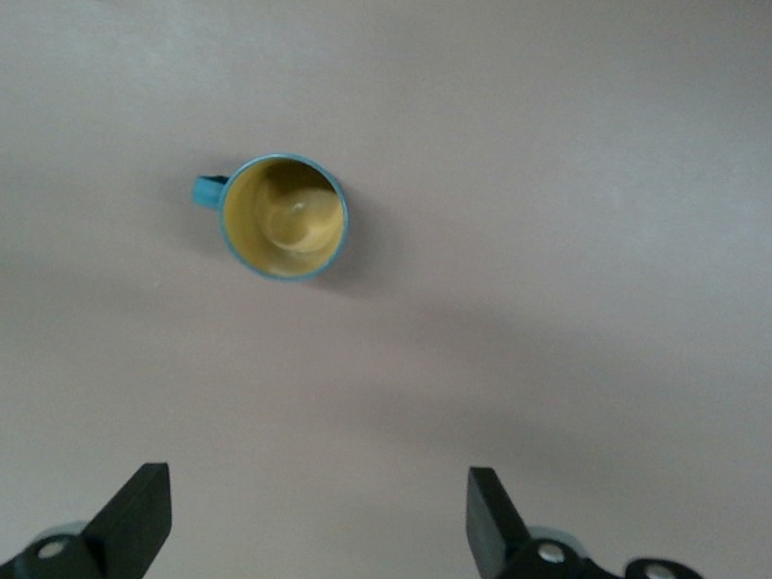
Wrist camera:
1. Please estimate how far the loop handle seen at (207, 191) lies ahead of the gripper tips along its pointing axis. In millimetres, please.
183 millimetres.
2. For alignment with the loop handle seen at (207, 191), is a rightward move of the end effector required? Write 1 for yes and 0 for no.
0
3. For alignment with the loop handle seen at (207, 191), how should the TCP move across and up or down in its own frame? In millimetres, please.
Left 86 millimetres, up 107 millimetres.
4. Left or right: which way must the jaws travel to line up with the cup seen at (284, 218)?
Left.
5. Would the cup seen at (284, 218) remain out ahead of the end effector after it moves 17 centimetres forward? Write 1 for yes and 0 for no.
1
